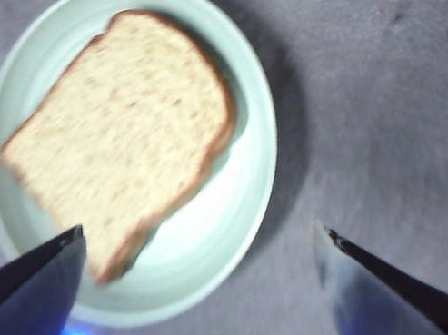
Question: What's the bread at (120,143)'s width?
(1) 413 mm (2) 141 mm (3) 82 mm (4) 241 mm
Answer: (2) 141 mm

